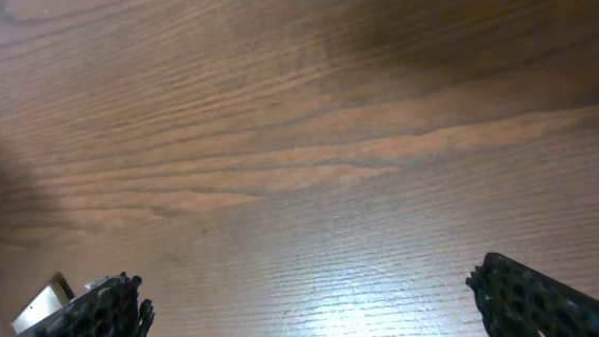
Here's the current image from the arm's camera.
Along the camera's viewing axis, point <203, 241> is 0.28 m out.
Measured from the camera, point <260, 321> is 0.27 m away.
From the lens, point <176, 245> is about 0.29 m away.
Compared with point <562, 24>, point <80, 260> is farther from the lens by 0.11 m.
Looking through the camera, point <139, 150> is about 0.30 m away.
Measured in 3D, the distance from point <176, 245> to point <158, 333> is 0.08 m.
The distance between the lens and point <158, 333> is 0.30 m.
